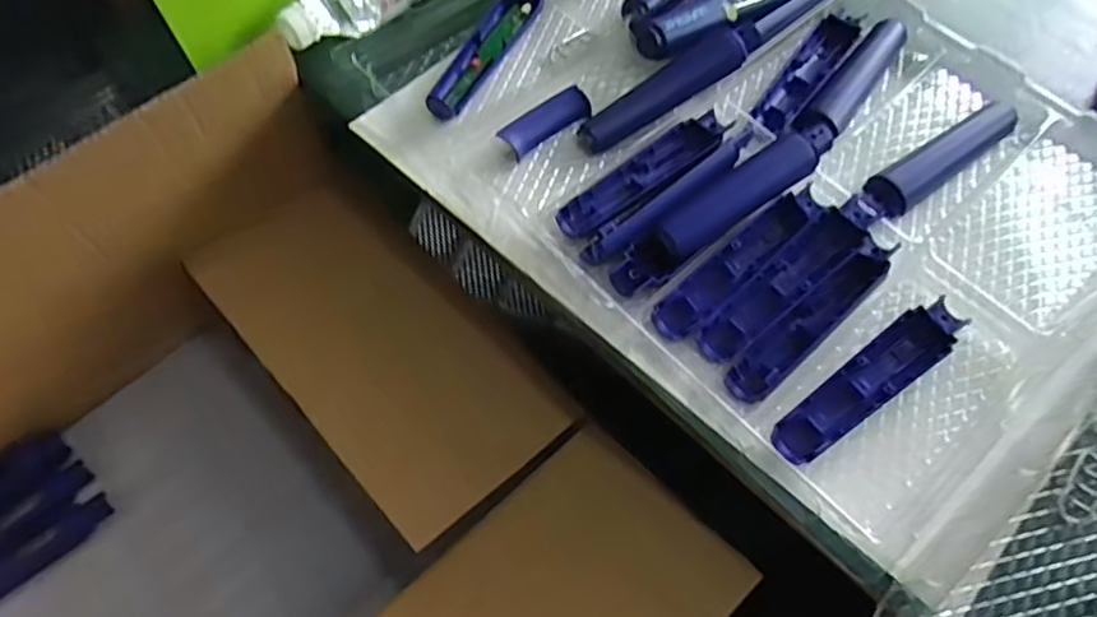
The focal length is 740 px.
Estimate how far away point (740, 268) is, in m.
0.525
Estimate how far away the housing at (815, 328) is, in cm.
50.8
